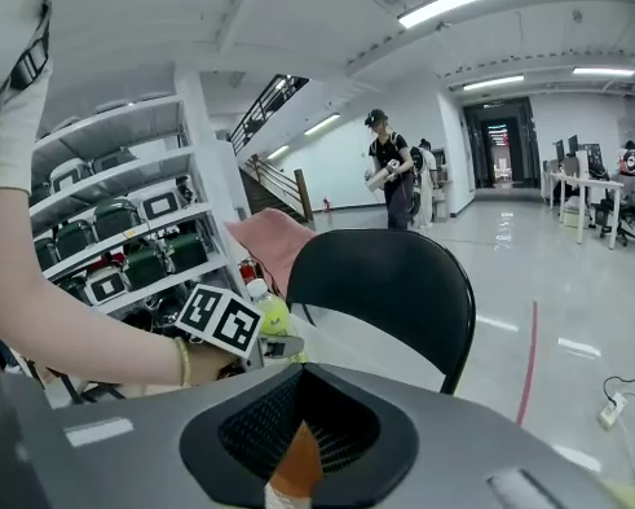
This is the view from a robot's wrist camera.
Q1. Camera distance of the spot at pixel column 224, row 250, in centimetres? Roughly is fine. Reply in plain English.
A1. I'd estimate 165 cm.

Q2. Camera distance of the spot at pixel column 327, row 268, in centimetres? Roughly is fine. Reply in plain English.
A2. I'd estimate 45 cm.

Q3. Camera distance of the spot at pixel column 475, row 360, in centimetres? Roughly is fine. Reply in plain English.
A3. I'd estimate 77 cm.

